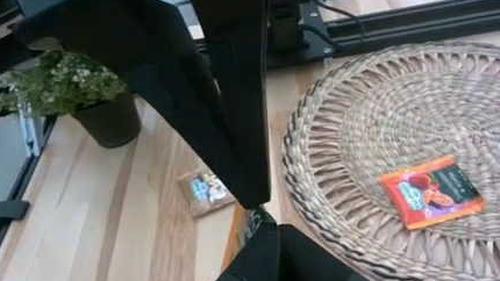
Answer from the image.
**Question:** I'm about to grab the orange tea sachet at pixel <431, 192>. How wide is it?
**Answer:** About 3.0 in

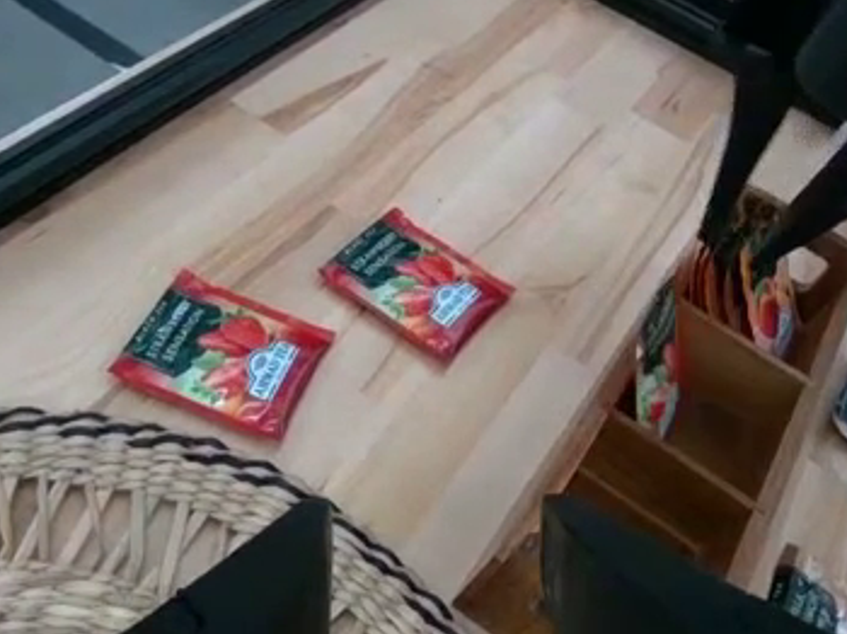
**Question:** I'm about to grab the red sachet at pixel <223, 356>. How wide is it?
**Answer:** About 2.8 in

